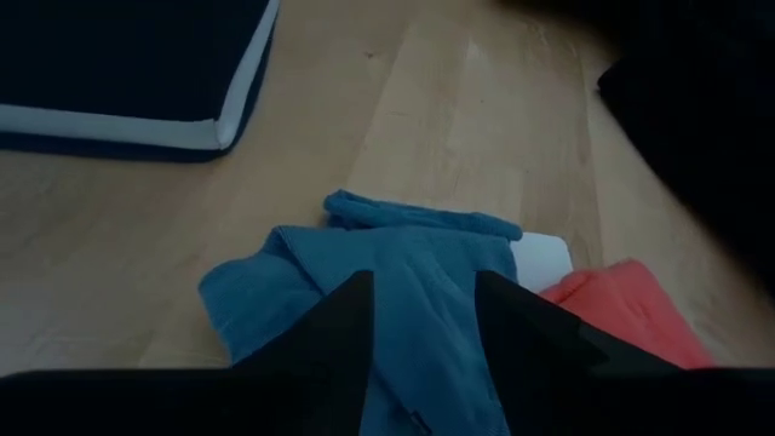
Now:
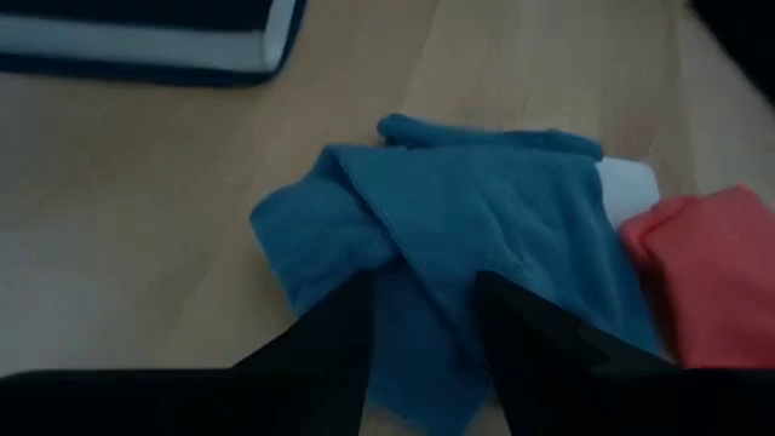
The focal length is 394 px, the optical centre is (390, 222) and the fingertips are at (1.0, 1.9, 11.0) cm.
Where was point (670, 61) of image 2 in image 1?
[581, 145]
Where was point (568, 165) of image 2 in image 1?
[485, 244]
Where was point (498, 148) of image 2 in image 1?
[424, 229]
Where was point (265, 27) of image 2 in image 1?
[219, 115]
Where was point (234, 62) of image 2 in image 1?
[190, 143]
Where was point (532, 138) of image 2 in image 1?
[457, 219]
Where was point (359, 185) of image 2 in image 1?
[302, 259]
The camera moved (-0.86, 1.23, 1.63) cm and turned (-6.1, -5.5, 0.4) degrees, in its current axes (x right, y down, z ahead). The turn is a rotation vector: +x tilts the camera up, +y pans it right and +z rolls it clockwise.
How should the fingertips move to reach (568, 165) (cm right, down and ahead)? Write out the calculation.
In image 1: (485, 244)
Lens distortion: small
Corrected for the turn = (485, 244) rotated by (6.1, 5.5, -0.4) degrees = (526, 201)
Shift in x = 526 - 568 = -42 px
Pixels from centre = 526 - 390 = 136 px
Depth = (focal length × move right - pixels from centre × move ahead) / shift = (394 × (-0.86) - 136 × 1.63) / (-42) = (-338.84 - 221.68) / (-42) = -560.52 / (-42) = 13.3 cm
Right of the camera = (x - centre x) × depth / focal length = (568 - 390) × 13.3 / 394 = 6.0 cm
Down from the camera = (y - centre y) × depth / focal length = (165 - 222) × 13.3 / 394 = -1.9 cm
Offset = (right, down, depth) - fingertips = (6.0, -1.9, 13.3) - (1.0, 1.9, 11.0) = (5.0, -3.8, 2.3) cm
Is that point where the fingertips would close? no
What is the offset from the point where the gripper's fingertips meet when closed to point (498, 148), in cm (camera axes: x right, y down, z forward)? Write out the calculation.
In image 1: (424, 229)
Lens distortion: small
Corrected for the turn = (424, 229) rotated by (6.1, 5.5, -0.4) degrees = (463, 186)
Shift in y = 186 - 148 = 38 px
Pixels from centre = 186 - 222 = -36 px
Depth = (focal length × move down - pixels from centre × move ahead) / shift = (394 × 1.23 - (-36) × 1.63) / 38 = (484.62 - (-58.68)) / 38 = 543.3 / 38 = 14.3 cm
Right of the camera = (x - centre x) × depth / focal length = (498 - 390) × 14.3 / 394 = 3.9 cm
Down from the camera = (y - centre y) × depth / focal length = (148 - 222) × 14.3 / 394 = -2.7 cm
Offset = (right, down, depth) - fingertips = (3.9, -2.7, 14.3) - (1.0, 1.9, 11.0) = (2.9, -4.6, 3.3) cm
Is that point where the fingertips would close? no
